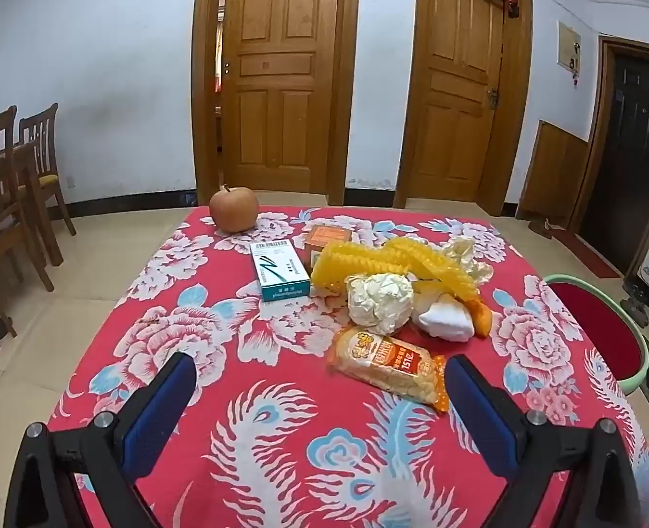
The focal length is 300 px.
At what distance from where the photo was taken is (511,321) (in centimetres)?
28.0

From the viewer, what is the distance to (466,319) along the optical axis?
0.235 metres

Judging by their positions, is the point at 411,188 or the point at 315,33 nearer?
the point at 315,33

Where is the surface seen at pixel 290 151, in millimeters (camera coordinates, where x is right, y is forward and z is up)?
(-241, 1990, 795)

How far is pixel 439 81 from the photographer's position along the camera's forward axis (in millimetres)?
1736

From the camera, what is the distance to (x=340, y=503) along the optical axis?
0.133m

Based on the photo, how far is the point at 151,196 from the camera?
1788 millimetres

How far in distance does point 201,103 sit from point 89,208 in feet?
4.000

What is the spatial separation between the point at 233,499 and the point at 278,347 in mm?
132

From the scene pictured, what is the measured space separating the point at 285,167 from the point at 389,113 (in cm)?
82.7

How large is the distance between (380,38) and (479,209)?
155.6 centimetres

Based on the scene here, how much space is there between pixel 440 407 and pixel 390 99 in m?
1.847

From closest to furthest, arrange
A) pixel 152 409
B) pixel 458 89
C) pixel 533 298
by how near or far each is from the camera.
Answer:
pixel 152 409
pixel 533 298
pixel 458 89

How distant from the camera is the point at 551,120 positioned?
65.52 inches

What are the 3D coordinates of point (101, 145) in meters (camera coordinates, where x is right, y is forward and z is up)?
(-1.546, 1.504, 0.837)

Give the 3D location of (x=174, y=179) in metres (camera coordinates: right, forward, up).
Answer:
(-1.010, 1.758, 0.571)

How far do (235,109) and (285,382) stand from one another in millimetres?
2107

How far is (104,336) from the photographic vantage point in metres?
0.220

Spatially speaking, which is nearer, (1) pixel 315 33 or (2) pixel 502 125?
(1) pixel 315 33

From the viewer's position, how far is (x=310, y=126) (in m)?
1.877

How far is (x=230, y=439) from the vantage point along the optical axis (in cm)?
16.4

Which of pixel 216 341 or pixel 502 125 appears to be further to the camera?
pixel 502 125

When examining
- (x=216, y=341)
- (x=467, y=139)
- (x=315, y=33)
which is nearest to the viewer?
(x=216, y=341)
